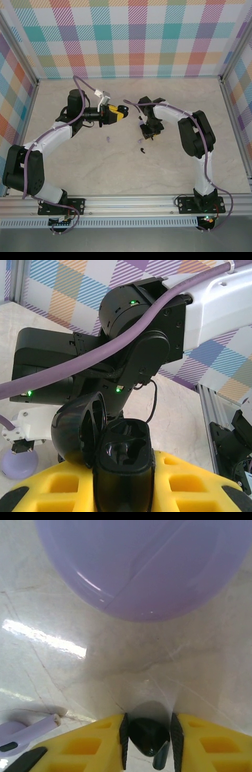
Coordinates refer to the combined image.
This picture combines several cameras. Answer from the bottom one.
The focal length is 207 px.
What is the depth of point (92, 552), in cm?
6.1
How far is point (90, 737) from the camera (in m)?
0.07
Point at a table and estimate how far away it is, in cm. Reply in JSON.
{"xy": [233, 667], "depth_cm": 7.7}
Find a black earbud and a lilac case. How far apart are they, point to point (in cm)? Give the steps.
Black earbud: at (145, 736), depth ≈ 8.6 cm
Lilac case: at (144, 567), depth ≈ 6.3 cm
Difference across the image ≈ 6.2 cm
Depth difference = 8.6 - 6.3 = 2.3 cm
Total distance = √(difference across the image² + depth difference²) = √(6.2² + 2.3²) = 6.6 cm
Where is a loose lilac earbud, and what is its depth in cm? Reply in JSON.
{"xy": [18, 736], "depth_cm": 8.4}
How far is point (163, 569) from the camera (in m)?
0.06
